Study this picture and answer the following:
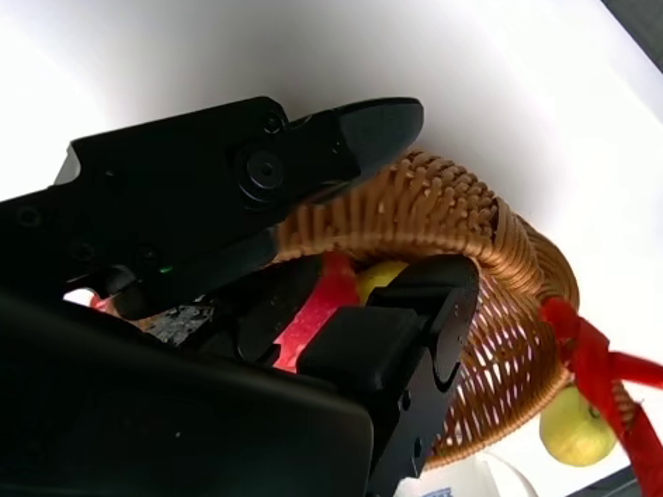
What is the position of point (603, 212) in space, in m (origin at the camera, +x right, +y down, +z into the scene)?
(0.161, -0.021, 0.316)

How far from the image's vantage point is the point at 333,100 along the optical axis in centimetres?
24.1

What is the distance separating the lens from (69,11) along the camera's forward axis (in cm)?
20.1

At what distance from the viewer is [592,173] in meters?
0.289

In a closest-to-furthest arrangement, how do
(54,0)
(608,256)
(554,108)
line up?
(54,0)
(554,108)
(608,256)

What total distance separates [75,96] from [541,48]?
19.0 cm

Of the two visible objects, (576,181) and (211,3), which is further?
(576,181)

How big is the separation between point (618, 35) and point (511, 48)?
4.4 centimetres

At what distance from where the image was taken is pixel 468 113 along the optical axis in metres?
0.253

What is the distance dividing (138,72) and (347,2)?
0.086 m

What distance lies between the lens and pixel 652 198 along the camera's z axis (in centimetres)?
30.4

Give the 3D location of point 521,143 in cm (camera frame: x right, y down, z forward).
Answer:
(9.5, -5.2, 27.0)

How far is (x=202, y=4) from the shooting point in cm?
20.3

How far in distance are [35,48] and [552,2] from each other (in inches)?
7.61

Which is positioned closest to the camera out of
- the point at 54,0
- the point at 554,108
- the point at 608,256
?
the point at 54,0

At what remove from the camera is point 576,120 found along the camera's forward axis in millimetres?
257

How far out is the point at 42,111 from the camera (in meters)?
0.233

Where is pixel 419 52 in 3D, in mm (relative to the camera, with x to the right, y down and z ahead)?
(36, -80, 225)

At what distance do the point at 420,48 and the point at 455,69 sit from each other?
20 mm

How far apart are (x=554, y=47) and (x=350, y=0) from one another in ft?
0.286

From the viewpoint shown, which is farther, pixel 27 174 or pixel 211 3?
pixel 27 174

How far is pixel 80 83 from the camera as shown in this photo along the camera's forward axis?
0.738ft

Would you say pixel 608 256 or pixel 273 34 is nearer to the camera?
pixel 273 34
